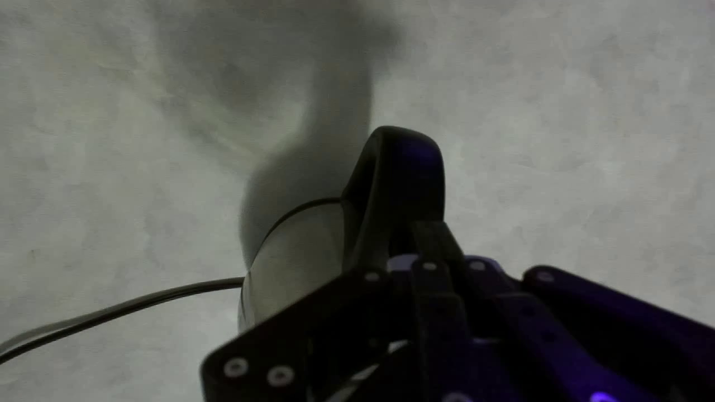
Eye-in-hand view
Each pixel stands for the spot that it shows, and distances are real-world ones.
I'm wondering how far the spot at pixel column 23, row 34 is from the spot at pixel column 32, row 209.
roughly 6.1 inches
Of the spot at pixel column 337, row 162 and the spot at pixel column 394, row 286, which sits deeper in the scene?
the spot at pixel column 337, row 162
The spot at pixel column 131, row 262 is how far from the camera?
roughly 15.5 inches
Give me the depth of the spot at pixel column 667, row 62.
roughly 17.0 inches
distance camera the spot at pixel column 23, row 34
roughly 14.2 inches
Report the depth value at the spot at pixel column 327, row 201.
roughly 15.7 inches
I want to know how far the spot at pixel column 32, row 209 is from the camera.
roughly 14.9 inches
